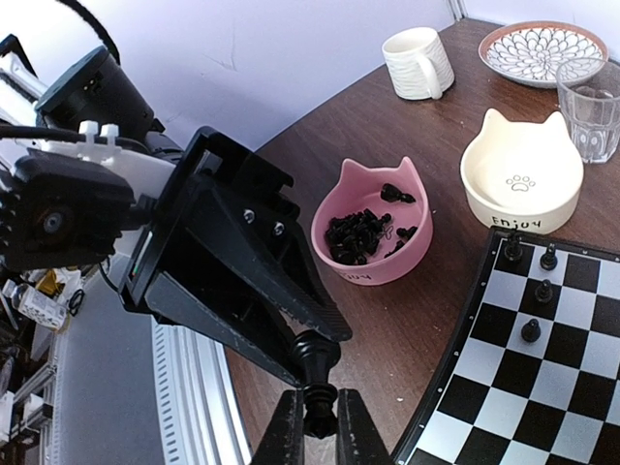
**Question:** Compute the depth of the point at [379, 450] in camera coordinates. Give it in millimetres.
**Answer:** about 61 millimetres

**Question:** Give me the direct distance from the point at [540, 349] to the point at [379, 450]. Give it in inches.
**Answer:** about 8.2 inches

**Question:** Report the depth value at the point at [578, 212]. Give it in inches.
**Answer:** about 9.8 inches

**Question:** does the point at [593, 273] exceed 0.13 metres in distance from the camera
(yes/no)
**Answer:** yes

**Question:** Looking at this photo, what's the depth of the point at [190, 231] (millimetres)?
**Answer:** about 128 millimetres

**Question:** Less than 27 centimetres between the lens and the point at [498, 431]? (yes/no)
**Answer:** yes

